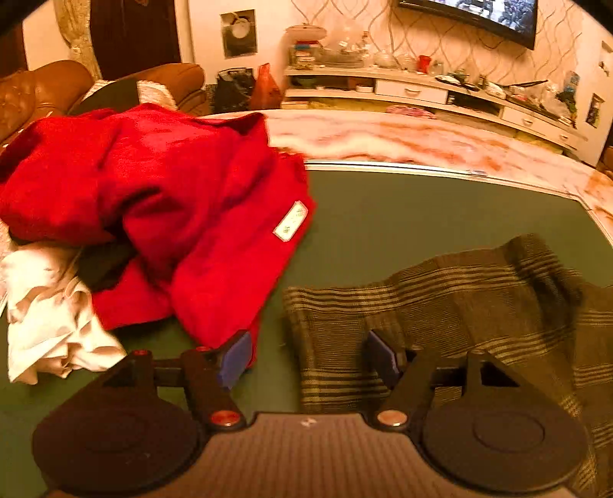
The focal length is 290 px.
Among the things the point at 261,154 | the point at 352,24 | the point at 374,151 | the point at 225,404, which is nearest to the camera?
the point at 225,404

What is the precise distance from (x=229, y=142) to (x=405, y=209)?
18.0 cm

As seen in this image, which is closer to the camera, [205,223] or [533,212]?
[205,223]

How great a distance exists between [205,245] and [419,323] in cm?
15.3

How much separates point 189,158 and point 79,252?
11.1 cm

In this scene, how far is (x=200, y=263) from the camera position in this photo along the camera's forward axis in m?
0.186

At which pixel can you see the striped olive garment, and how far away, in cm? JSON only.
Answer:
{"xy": [460, 307], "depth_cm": 17.0}

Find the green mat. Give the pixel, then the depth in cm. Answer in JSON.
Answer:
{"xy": [383, 215], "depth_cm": 26.7}

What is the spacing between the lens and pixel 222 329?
0.532 ft

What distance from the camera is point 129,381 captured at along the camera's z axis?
0.077 metres

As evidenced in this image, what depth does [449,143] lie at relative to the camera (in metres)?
0.433

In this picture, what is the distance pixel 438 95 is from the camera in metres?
1.433

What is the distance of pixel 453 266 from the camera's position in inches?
7.41

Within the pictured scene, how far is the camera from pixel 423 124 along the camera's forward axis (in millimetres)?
491

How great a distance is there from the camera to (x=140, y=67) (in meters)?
1.514

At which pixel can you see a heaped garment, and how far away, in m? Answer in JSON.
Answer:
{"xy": [161, 199], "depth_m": 0.146}

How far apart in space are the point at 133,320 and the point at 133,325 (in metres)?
0.036

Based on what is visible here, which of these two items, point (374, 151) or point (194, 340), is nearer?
point (194, 340)

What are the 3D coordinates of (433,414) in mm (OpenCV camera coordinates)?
(30, 36, 57)

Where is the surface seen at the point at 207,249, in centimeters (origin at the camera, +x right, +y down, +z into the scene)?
(-7.3, -1.1, 19.1)
